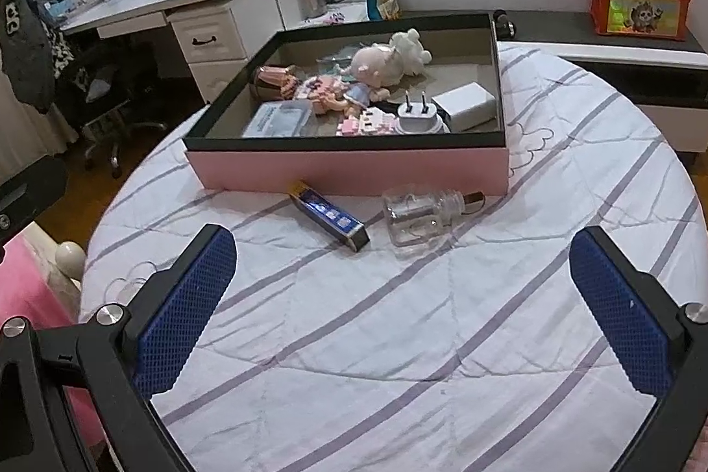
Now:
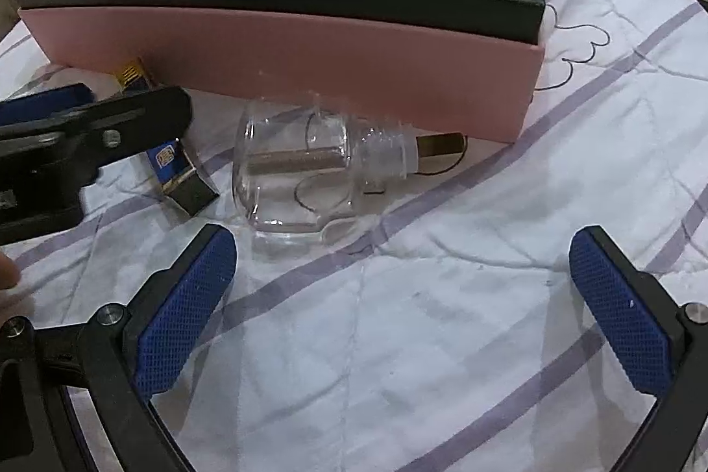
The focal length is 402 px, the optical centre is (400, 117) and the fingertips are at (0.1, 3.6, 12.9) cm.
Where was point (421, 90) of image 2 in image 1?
[460, 176]
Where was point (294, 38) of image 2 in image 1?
[399, 161]
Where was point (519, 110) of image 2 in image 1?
[506, 179]
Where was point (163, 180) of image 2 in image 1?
[345, 232]
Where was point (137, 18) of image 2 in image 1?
[296, 158]
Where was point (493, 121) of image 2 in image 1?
[495, 185]
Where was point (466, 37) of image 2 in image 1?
[478, 150]
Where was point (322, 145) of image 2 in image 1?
[422, 206]
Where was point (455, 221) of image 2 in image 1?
[486, 228]
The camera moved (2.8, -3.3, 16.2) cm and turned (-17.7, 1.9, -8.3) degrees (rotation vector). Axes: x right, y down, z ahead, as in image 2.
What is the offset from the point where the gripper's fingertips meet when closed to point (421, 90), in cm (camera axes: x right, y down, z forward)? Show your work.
Same point in image 1: (460, 176)
Lens distortion: too large to triangulate
Depth by eye ≈ 13.0 cm
Right of the camera = (x − centre x) × depth ÷ focal length = (421 − 400) × 13.0 ÷ 402 = 0.7 cm
Down from the camera = (y − centre y) × depth ÷ focal length = (90 − 117) × 13.0 ÷ 402 = -0.9 cm
From the fingertips = (right, down, depth) − fingertips = (0.7, -0.9, 13.0) − (0.1, 3.6, 12.9) = (0.6, -4.5, 0.1) cm
If I closed now, would that point be between the fingertips? no
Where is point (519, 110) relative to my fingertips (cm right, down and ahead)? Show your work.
Same point in image 1: (506, 179)
Lens distortion: too large to triangulate
Depth by eye ≈ 12.7 cm
Right of the camera = (x − centre x) × depth ÷ focal length = (519 − 400) × 12.7 ÷ 402 = 3.8 cm
Down from the camera = (y − centre y) × depth ÷ focal length = (110 − 117) × 12.7 ÷ 402 = -0.2 cm
From the fingertips = (right, down, depth) − fingertips = (3.8, -0.2, 12.7) − (0.1, 3.6, 12.9) = (3.7, -3.8, -0.2) cm
If I closed now, would that point be between the fingertips? no
